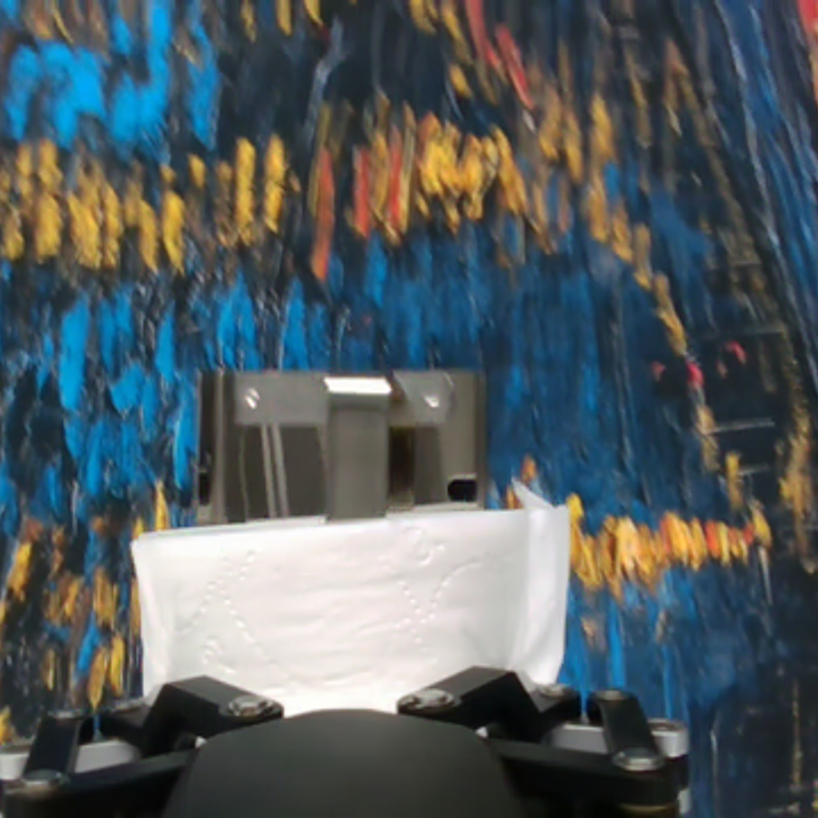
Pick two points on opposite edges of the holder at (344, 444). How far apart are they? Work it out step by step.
Real size ~ 10.1 cm
Opposite edges: (200, 449), (481, 445)
Size in the image = sqrt((481 - 200)**2 + (449 - 445)**2) = 281 px
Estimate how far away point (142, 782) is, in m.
0.13
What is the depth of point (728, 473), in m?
0.37
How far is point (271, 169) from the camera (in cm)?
37.9
